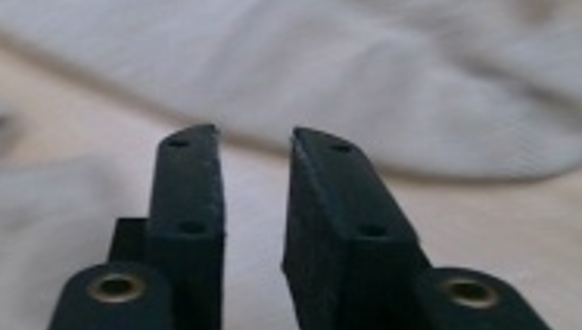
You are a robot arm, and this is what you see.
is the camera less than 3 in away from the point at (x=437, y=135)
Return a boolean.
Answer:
False
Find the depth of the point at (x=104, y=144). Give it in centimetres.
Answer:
The camera is 14.9 cm from the point at (x=104, y=144).
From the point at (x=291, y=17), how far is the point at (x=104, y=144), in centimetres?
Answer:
6.0 cm or so.
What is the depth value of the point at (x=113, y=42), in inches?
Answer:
The camera is 6.5 in from the point at (x=113, y=42).
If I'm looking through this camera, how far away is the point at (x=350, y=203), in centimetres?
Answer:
About 8.3 cm from the camera.
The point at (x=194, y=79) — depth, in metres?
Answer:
Its depth is about 0.161 m.
